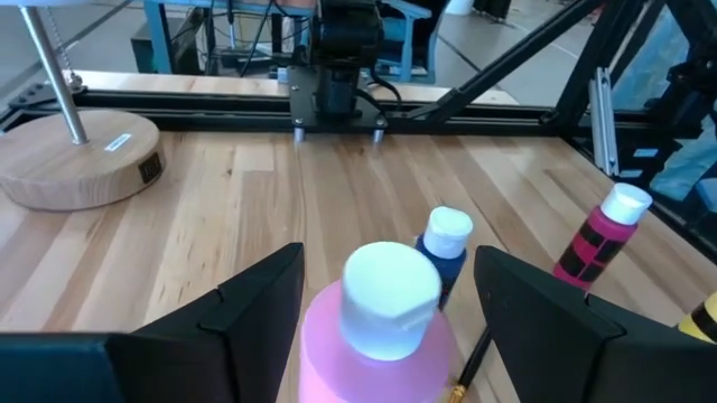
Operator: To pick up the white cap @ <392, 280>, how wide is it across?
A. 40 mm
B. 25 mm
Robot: B. 25 mm
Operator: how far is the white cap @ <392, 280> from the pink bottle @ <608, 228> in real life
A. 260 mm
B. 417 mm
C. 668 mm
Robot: A. 260 mm
